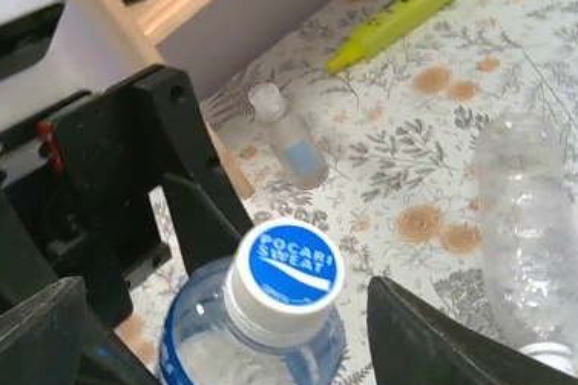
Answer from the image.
the small bottle near <293, 143> is the destination; in depth from the camera, the white cap near <285, 276> goes farther
The vertical direction in the picture that takes the small bottle near <293, 143> to the Pocari bottle near <252, 347> is down.
the small bottle near <293, 143> is the destination; in depth from the camera, the Pocari bottle near <252, 347> goes farther
The vertical direction in the picture that takes the small bottle near <293, 143> to the white cap near <285, 276> is down.
